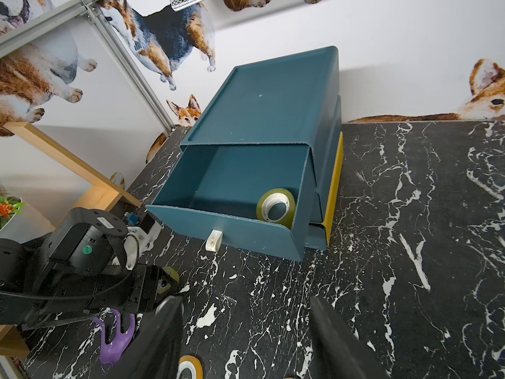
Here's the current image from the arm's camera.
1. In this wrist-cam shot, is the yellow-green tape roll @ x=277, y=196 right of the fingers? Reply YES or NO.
YES
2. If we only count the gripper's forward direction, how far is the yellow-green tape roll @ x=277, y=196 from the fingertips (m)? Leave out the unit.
0.175
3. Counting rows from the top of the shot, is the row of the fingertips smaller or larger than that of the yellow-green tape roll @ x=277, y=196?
larger
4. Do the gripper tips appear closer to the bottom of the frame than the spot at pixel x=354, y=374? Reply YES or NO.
NO
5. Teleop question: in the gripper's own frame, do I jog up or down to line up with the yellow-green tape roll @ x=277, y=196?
down
